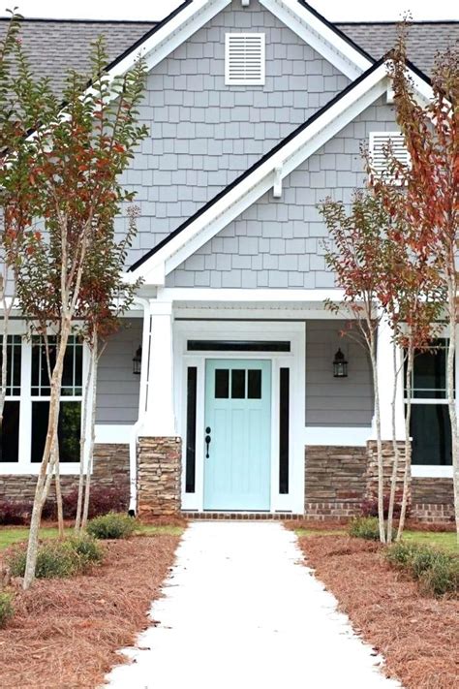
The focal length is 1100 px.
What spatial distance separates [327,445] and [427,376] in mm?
1861

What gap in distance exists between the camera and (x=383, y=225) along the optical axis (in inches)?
464

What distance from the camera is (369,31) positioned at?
20.6m

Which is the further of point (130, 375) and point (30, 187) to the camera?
point (130, 375)

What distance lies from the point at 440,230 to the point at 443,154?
1.98 ft

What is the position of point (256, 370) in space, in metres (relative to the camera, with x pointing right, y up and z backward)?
(0.42, -0.41, -17.20)

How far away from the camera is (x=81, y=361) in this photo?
17.4m

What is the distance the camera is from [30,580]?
845cm

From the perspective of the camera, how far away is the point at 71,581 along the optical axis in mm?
8883

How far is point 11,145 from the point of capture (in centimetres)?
870

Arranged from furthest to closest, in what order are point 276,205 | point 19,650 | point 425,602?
1. point 276,205
2. point 425,602
3. point 19,650

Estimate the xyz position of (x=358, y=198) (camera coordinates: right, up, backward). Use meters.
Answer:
(1.46, 1.65, -12.42)

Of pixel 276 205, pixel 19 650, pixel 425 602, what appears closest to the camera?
pixel 19 650

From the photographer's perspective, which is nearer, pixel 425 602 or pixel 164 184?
pixel 425 602

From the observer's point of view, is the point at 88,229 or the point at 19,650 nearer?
the point at 19,650

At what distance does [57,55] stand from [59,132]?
1142 cm

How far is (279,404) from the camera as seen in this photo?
56.4 feet

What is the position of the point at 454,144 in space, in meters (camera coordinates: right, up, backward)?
(1.76, 1.56, -8.62)

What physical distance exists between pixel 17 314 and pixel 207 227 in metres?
3.48

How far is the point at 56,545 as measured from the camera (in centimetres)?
1020

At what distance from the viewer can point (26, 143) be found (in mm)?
8875

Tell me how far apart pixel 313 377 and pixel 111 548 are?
646 centimetres

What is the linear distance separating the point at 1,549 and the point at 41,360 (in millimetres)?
5541
